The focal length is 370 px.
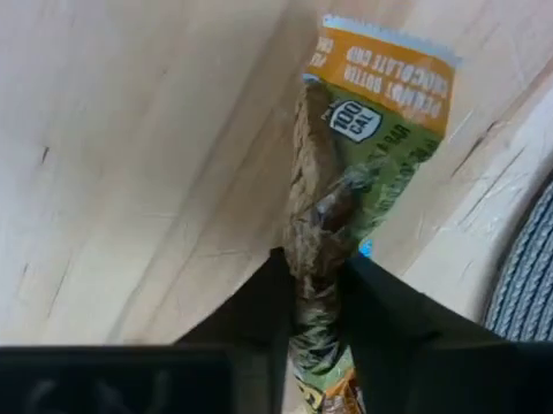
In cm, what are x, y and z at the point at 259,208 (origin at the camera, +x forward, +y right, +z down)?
(10.3, -0.4, 0.0)

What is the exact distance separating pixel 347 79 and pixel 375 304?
48 mm

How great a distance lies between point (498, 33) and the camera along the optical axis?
0.291 feet

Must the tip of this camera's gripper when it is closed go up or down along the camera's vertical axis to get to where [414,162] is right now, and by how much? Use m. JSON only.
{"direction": "up", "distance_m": 0.027}

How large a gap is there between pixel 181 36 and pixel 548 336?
149mm

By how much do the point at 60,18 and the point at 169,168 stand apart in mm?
40

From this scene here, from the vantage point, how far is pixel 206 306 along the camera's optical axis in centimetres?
11.4

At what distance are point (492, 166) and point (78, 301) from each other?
0.408ft

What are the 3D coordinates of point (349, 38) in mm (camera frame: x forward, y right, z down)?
(81, 16, -37)

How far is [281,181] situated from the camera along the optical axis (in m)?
0.100

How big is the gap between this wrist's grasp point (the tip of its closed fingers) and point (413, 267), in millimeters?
28

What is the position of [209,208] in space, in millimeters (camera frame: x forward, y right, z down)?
(102, -18, 0)

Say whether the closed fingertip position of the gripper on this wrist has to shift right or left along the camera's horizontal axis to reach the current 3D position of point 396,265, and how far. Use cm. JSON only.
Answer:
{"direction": "right", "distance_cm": 2.3}

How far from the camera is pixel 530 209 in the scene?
0.354 feet

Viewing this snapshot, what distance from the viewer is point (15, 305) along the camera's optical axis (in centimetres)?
11.0

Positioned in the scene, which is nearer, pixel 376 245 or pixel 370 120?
pixel 370 120

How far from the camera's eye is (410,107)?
7.7 centimetres

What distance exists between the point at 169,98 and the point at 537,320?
0.135m

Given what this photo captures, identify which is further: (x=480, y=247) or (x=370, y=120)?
(x=480, y=247)

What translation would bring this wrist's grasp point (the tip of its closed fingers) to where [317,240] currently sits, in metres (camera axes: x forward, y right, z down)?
(-0.025, -0.005, -0.010)

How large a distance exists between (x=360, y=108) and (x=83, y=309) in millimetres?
96

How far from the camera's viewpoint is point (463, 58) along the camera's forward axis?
0.091 meters

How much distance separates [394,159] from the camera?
0.257ft

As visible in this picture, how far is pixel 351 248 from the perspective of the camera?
8.6 cm
